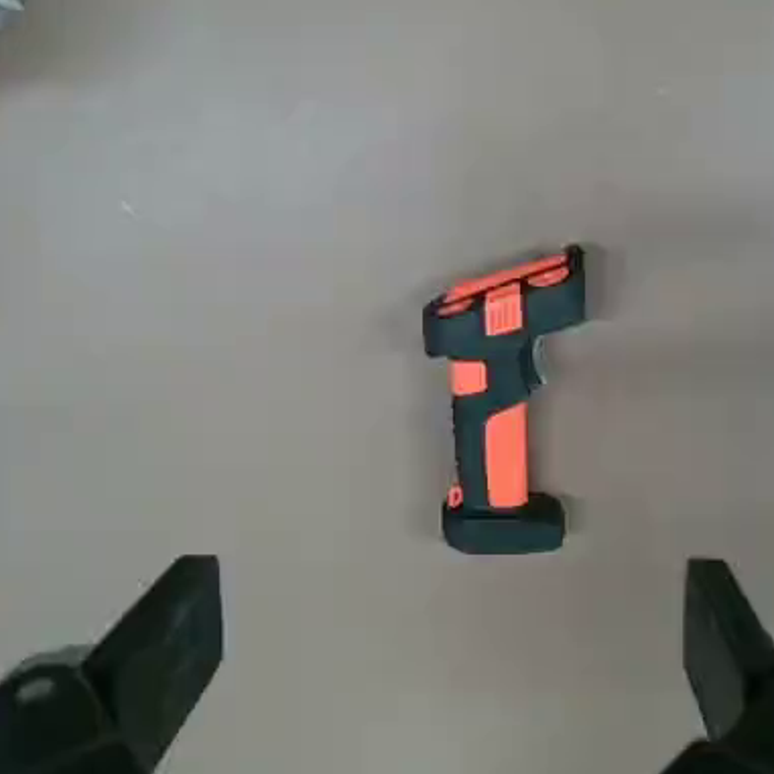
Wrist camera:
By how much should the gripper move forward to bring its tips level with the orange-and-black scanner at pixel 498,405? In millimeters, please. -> 318
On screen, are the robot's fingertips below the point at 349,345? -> yes
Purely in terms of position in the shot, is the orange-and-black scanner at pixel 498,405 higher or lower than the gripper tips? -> higher
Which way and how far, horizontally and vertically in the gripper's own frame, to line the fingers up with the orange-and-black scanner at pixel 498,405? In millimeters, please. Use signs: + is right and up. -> [3, -45]
